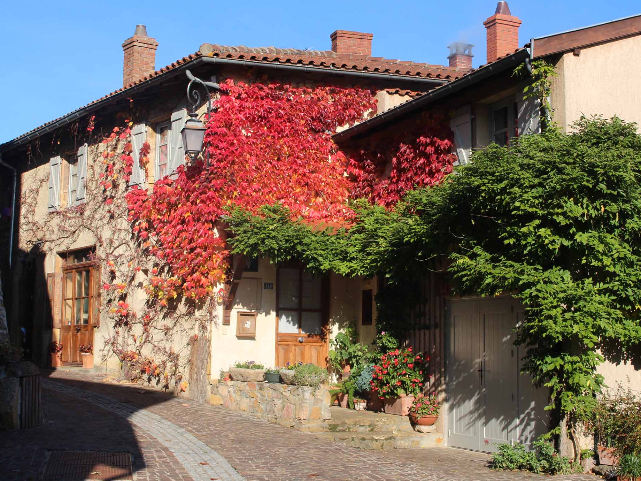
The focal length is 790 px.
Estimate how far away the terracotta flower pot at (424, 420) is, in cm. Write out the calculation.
Edge pixels: (409, 416), (437, 418)
True size ≈ 40.4 cm
Size in the image = √((437 - 409)² + (418 - 416)²) = 28 px
Depth = focal length · true size / size in the image = 790 · 40.4 / 28 = 1139.9 cm
